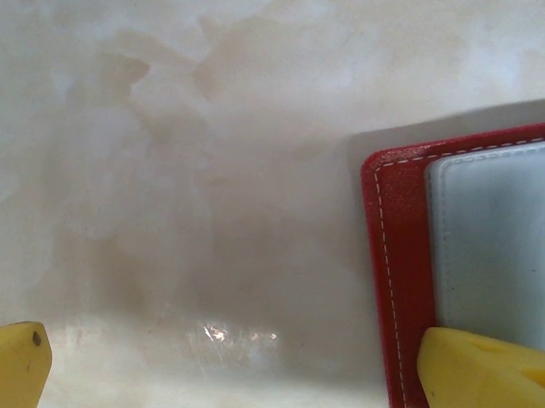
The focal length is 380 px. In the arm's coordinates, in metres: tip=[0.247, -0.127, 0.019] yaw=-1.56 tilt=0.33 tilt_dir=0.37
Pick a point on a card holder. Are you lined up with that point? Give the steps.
Card holder: at (485, 195)
Going straight down, the gripper lands at: (238, 325)
Gap right in the image ≈ 0.056 m
Gap up in the image ≈ 0.037 m
Image right, in the arm's axes = (cos(yaw), sin(yaw)) = (cos(-1.56), sin(-1.56)) = (0.011, -1.000)
Image up, in the arm's axes = (-sin(yaw), cos(yaw)) = (1.000, 0.011)
Move = gap right × image right + gap up × image up = 0.056 × (0.011, -1.000) + 0.037 × (1.000, 0.011) = (0.038, -0.056) m
New position = tip + move = (0.247, -0.127) + (0.038, -0.056) = (0.285, -0.183) m
Length of the move = √(0.038² + (-0.056)²) = 0.068 m
Lined up (within 0.02 m)? 0.068 ≥ 0.02, so no
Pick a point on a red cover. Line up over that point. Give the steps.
Red cover: at (392, 173)
Going straight down, the gripper lands at: (238, 325)
Gap right in the image ≈ 0.037 m
Gap up in the image ≈ 0.042 m
Image right, in the arm's axes = (cos(yaw), sin(yaw)) = (cos(-1.56), sin(-1.56)) = (0.011, -1.000)
Image up, in the arm's axes = (-sin(yaw), cos(yaw)) = (1.000, 0.011)
Move = gap right × image right + gap up × image up = 0.037 × (0.011, -1.000) + 0.042 × (1.000, 0.011) = (0.042, -0.037) m
New position = tip + move = (0.247, -0.127) + (0.042, -0.037) = (0.289, -0.164) m
Length of the move = √(0.042² + (-0.037)²) = 0.056 m
Lined up already (within 0.02 m)? 0.056 ≥ 0.02, so no
